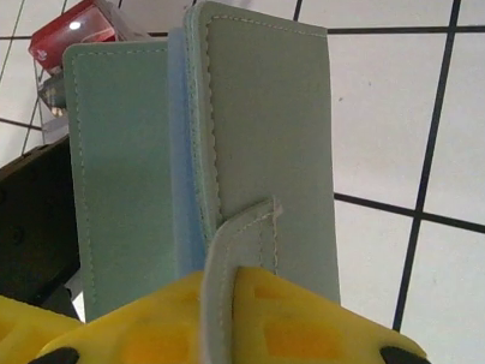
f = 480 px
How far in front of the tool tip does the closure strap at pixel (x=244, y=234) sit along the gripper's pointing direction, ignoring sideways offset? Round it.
1 centimeter.
